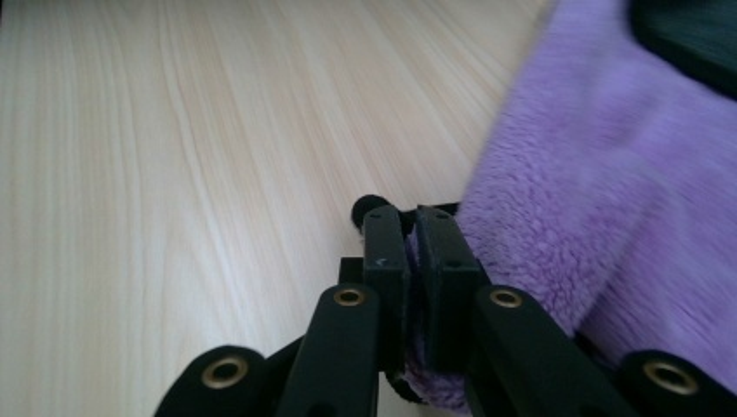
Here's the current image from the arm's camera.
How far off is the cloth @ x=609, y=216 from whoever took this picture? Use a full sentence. In this image, the depth of the cloth @ x=609, y=216 is roughly 4.0 inches.
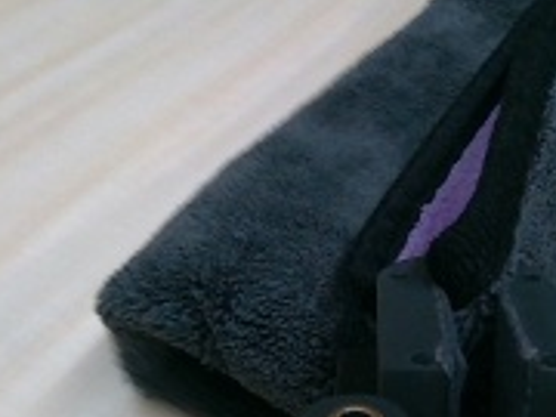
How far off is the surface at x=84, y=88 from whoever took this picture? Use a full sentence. In this image, the depth of the surface at x=84, y=88 is roughly 9.7 inches.
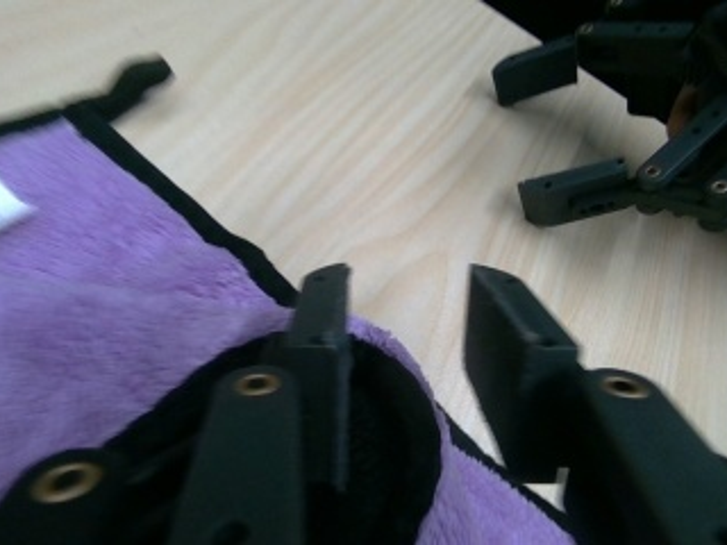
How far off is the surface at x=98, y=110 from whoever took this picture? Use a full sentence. In this image, the depth of the surface at x=98, y=110 is roughly 6.5 inches.
